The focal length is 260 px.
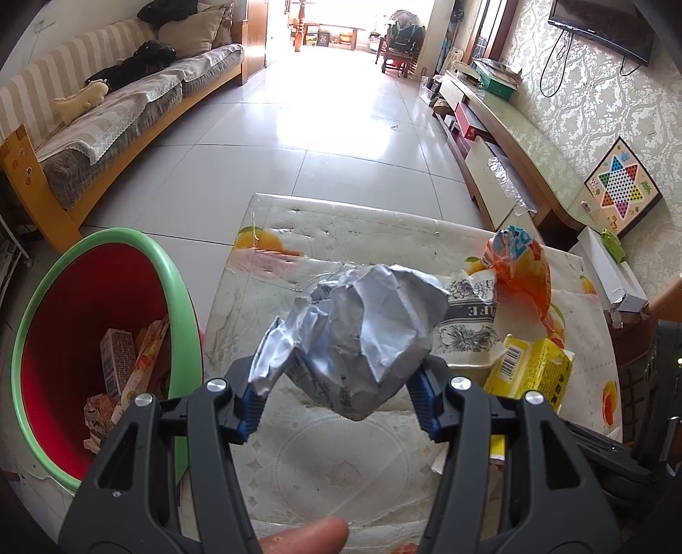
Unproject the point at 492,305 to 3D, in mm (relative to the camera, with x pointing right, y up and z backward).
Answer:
(121, -29, -180)

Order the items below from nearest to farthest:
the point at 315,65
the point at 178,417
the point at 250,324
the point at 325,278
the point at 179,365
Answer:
1. the point at 178,417
2. the point at 179,365
3. the point at 250,324
4. the point at 325,278
5. the point at 315,65

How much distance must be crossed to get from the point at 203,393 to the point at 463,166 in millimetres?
1398

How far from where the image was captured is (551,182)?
1.897 feet

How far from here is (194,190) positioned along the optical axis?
35.23 inches

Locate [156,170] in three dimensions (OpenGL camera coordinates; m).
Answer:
(-0.856, 0.457, -0.947)

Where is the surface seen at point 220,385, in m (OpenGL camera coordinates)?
(-0.039, -0.038, -0.073)

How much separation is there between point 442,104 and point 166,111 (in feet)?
5.527

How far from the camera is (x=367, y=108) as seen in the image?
1559mm

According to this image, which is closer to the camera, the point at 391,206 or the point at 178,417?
the point at 178,417

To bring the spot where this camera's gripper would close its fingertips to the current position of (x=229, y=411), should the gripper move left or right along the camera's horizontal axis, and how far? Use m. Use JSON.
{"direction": "left", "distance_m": 0.034}

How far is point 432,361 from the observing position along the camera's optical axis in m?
0.090

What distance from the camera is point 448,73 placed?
133.4 cm

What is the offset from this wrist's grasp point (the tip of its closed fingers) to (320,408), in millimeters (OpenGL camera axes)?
(-13, -65, -38)

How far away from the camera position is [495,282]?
0.192m

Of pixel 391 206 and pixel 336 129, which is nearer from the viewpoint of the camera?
pixel 391 206

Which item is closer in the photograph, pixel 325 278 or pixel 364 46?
pixel 325 278

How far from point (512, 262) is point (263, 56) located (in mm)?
2814

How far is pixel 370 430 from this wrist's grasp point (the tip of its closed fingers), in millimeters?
91

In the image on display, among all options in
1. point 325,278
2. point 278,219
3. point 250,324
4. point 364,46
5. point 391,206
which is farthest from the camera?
point 364,46

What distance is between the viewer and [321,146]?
1.166 metres

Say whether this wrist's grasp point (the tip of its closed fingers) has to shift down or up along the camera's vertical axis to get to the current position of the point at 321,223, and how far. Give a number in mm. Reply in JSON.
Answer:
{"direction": "up", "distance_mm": 81}

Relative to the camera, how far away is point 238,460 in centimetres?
13.5

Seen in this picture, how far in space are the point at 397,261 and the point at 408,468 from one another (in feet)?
0.615

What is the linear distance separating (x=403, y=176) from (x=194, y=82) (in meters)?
1.226

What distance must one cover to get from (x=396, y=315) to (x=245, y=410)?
0.059 metres

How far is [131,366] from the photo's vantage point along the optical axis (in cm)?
22.9
